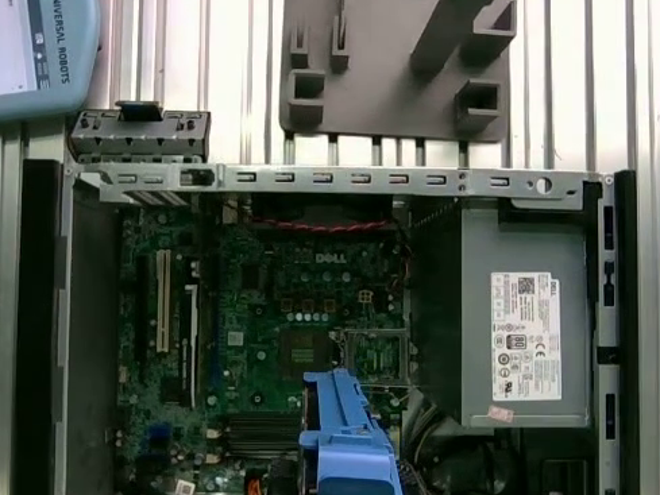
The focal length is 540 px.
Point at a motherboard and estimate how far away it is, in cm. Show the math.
Location: (239, 304)
Edges: (121, 352), (410, 360)
Apparent size = √((410 - 121)² + (360 - 352)²) = 289 px
Physical size ≈ 24.3 cm
Distance from the camera = focal length · physical size / apparent size = 540 · 24.3 / 289 = 45.4 cm
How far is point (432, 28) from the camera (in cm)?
41.3
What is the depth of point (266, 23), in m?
0.484
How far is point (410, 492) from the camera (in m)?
0.131
